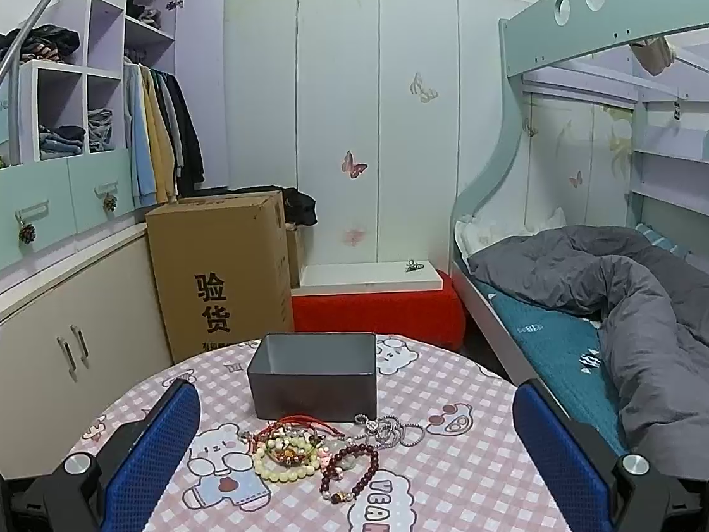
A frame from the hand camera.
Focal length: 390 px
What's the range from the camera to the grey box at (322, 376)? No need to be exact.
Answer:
approx. 0.41 m
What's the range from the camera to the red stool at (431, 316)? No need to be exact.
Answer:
approx. 1.71 m
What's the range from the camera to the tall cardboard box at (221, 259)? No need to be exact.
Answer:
approx. 1.24 m
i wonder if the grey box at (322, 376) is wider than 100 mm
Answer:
yes
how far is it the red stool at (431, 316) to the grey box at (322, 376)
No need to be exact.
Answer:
approx. 1.36 m
